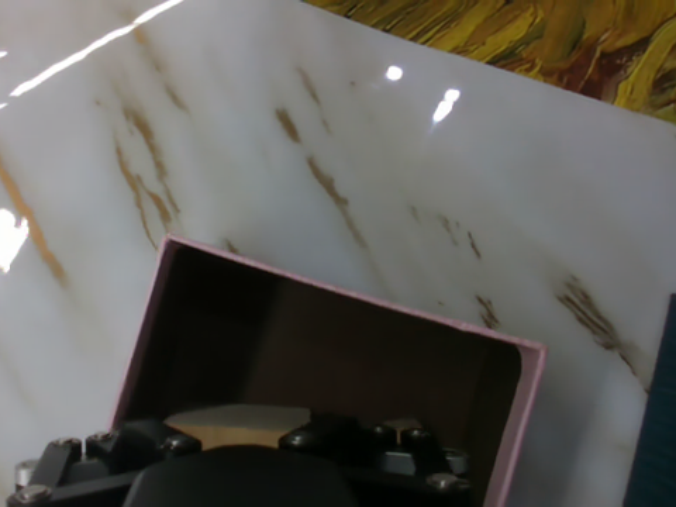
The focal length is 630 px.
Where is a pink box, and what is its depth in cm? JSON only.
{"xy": [261, 337], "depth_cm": 30.5}
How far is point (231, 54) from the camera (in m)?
0.318
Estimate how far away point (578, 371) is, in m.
0.294
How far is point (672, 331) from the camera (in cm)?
28.5
